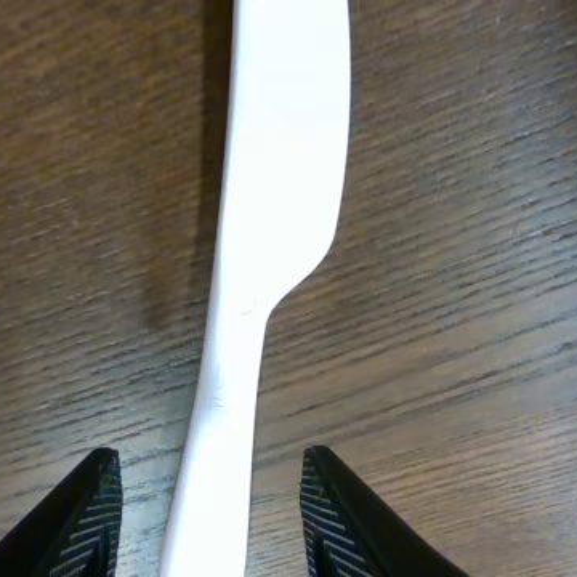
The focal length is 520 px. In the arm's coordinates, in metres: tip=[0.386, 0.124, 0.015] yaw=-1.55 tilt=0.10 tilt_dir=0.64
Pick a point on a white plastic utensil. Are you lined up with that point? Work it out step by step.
White plastic utensil: at (289, 61)
Spot straight below the gripper: (216, 412)
Gap right in the image ≈ 0.011 m
Gap up in the image ≈ 0.070 m
Image right, in the arm's axes = (cos(yaw), sin(yaw)) = (cos(-1.55), sin(-1.55)) = (0.021, -1.000)
Image up, in the arm's axes = (-sin(yaw), cos(yaw)) = (1.000, 0.021)
Move = gap right × image right + gap up × image up = 0.011 × (0.021, -1.000) + 0.070 × (1.000, 0.021) = (0.070, -0.010) m
New position = tip + move = (0.386, 0.124) + (0.070, -0.010) = (0.456, 0.114) m
Distance to move = √(0.070² + (-0.010)²) = 0.071 m
Lined up (within 0.02 m)? 0.071 ≥ 0.02, so no
